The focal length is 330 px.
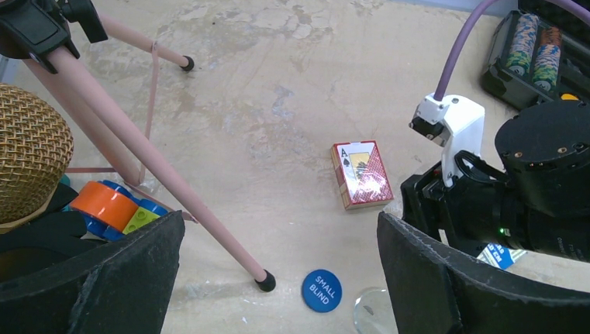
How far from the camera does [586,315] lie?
44 millimetres

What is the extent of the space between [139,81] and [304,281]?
0.346m

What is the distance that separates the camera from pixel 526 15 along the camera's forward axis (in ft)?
2.085

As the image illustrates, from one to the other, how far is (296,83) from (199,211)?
1.024 feet

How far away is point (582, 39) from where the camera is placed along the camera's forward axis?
65.1cm

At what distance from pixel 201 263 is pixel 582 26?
814 millimetres

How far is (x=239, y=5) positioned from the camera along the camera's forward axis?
1.839ft

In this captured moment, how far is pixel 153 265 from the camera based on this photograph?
0.114m

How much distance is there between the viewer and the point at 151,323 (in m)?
0.114

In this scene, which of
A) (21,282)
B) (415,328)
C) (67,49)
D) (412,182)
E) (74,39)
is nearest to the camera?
(21,282)

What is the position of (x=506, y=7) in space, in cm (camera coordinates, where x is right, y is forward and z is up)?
(44.1, 67.8, 33.2)

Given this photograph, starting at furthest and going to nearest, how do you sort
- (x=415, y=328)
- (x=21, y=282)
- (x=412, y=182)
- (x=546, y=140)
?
1. (x=412, y=182)
2. (x=546, y=140)
3. (x=415, y=328)
4. (x=21, y=282)

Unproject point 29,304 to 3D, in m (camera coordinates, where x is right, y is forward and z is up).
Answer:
(-0.049, 0.062, -0.025)

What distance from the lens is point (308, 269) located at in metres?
0.406

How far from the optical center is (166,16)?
1.696ft

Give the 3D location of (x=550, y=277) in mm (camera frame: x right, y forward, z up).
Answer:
(372, 476, -161)

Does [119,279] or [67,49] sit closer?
[119,279]

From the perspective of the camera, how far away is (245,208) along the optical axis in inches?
16.53

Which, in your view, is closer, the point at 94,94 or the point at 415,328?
the point at 415,328

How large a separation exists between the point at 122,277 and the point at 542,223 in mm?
266

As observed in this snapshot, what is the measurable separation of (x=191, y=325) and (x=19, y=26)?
1.006ft

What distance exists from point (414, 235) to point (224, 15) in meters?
0.534

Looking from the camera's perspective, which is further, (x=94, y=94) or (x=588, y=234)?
(x=588, y=234)
